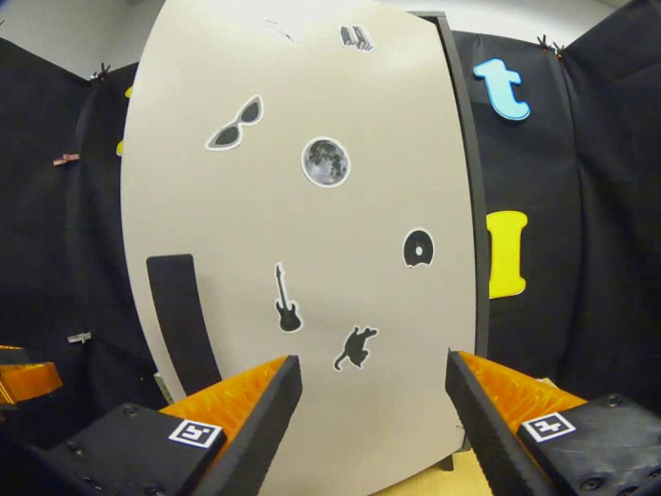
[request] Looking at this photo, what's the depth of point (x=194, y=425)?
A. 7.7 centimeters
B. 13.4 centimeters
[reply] A.
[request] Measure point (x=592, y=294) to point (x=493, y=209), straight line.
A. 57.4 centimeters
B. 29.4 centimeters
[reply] A.
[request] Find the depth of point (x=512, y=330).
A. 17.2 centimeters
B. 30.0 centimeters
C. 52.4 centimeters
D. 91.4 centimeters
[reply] D.
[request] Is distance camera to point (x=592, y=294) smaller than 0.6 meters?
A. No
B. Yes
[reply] A.
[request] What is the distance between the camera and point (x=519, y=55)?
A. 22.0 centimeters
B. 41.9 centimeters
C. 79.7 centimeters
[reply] C.
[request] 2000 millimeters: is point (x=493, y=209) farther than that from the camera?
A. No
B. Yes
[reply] A.
